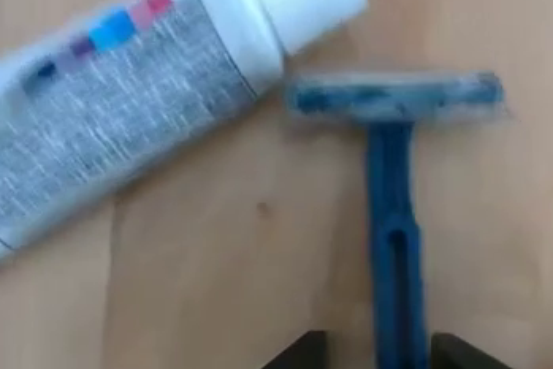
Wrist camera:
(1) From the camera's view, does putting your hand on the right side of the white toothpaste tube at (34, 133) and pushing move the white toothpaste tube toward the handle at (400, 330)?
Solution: no
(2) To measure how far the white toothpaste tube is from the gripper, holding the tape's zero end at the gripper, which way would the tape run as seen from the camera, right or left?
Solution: left
